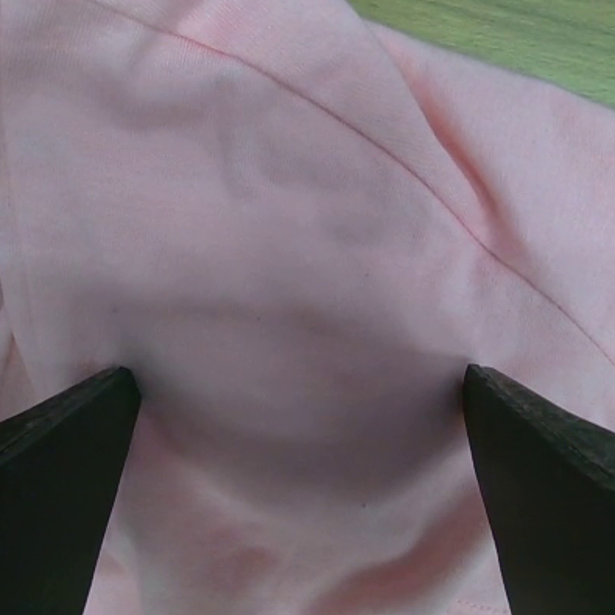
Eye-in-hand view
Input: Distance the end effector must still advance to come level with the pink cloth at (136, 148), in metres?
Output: Approx. 0.030 m.
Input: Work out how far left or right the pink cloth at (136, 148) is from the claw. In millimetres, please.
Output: Close to 35 mm left.
